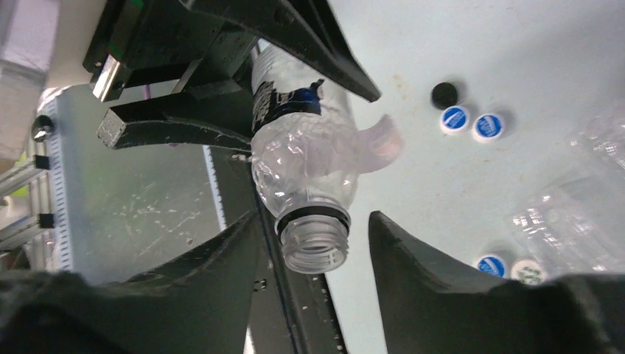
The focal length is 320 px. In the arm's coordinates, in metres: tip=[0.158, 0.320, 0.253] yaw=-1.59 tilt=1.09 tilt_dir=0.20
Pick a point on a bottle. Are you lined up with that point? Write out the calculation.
Bottle: pixel (304, 141)
Spot straight below the gripper: (313, 215)
Offset right in the picture ≈ 0.004 m
Offset up in the picture ≈ 0.030 m
Picture right, in the arm's axes = (cos(yaw), sin(yaw)) = (cos(-1.59), sin(-1.59)) = (-0.019, -1.000)
Picture up, in the arm's axes = (-sin(yaw), cos(yaw)) = (1.000, -0.019)
Move = offset right · picture right + offset up · picture up = 0.004 · (-0.019, -1.000) + 0.030 · (1.000, -0.019) = (0.030, -0.005) m
Goal = tip + move = (0.158, 0.320) + (0.030, -0.005) = (0.188, 0.315) m
Distance to move = √(0.030² + (-0.005)²) = 0.030 m
Lined up (within 0.02 m)? 0.030 ≥ 0.02, so no
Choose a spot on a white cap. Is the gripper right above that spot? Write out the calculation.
White cap: pixel (489, 125)
Spot straight below the gripper: (313, 215)
Offset right in the picture ≈ 0.104 m
Offset up in the picture ≈ 0.101 m
Picture right, in the arm's axes = (cos(yaw), sin(yaw)) = (cos(-1.59), sin(-1.59)) = (-0.019, -1.000)
Picture up, in the arm's axes = (-sin(yaw), cos(yaw)) = (1.000, -0.019)
Move = offset right · picture right + offset up · picture up = 0.104 · (-0.019, -1.000) + 0.101 · (1.000, -0.019) = (0.099, -0.106) m
Goal = tip + move = (0.158, 0.320) + (0.099, -0.106) = (0.257, 0.214) m
Distance to move = √(0.099² + (-0.106)²) = 0.145 m
Lined up (within 0.02 m)? 0.145 ≥ 0.02, so no
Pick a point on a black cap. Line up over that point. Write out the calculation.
Black cap: pixel (444, 92)
Spot straight below the gripper: (313, 215)
Offset right in the picture ≈ 0.063 m
Offset up in the picture ≈ 0.147 m
Picture right, in the arm's axes = (cos(yaw), sin(yaw)) = (cos(-1.59), sin(-1.59)) = (-0.019, -1.000)
Picture up, in the arm's axes = (-sin(yaw), cos(yaw)) = (1.000, -0.019)
Move = offset right · picture right + offset up · picture up = 0.063 · (-0.019, -1.000) + 0.147 · (1.000, -0.019) = (0.146, -0.066) m
Goal = tip + move = (0.158, 0.320) + (0.146, -0.066) = (0.304, 0.254) m
Distance to move = √(0.146² + (-0.066)²) = 0.160 m
Lined up before moving (within 0.02 m)? 0.160 ≥ 0.02, so no
